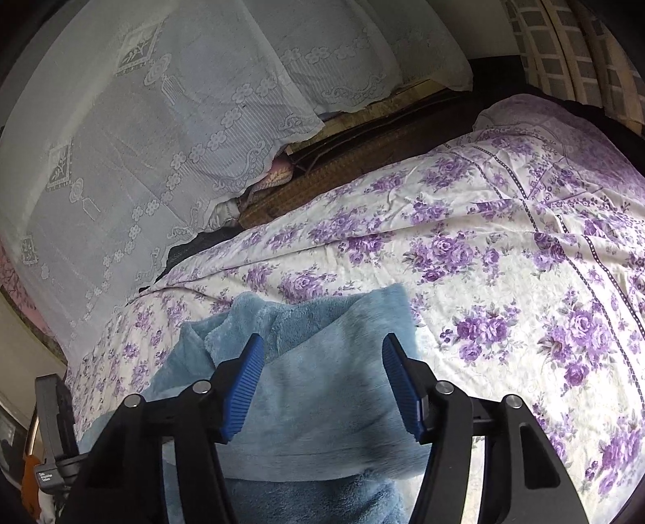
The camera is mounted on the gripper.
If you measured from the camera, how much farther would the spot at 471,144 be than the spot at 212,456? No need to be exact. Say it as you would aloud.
twenty-four centimetres

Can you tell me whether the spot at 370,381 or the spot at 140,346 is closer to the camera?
the spot at 370,381

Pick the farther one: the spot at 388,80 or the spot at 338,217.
the spot at 388,80

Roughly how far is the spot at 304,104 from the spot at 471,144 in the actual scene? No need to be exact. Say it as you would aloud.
thirty-three centimetres

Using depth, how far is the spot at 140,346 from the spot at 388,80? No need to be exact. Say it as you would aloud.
eighty centimetres

